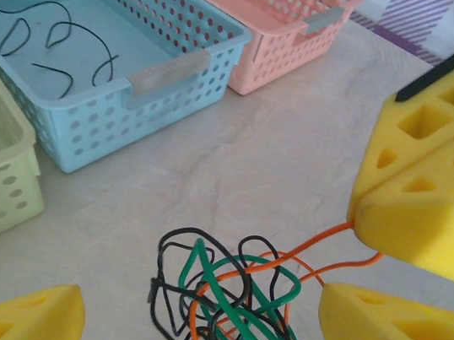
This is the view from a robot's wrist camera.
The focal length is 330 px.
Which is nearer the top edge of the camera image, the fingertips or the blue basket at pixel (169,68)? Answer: the blue basket at pixel (169,68)
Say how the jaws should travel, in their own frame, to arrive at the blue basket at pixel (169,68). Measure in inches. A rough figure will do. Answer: 1 inch left, 1 inch up, 8 inches forward
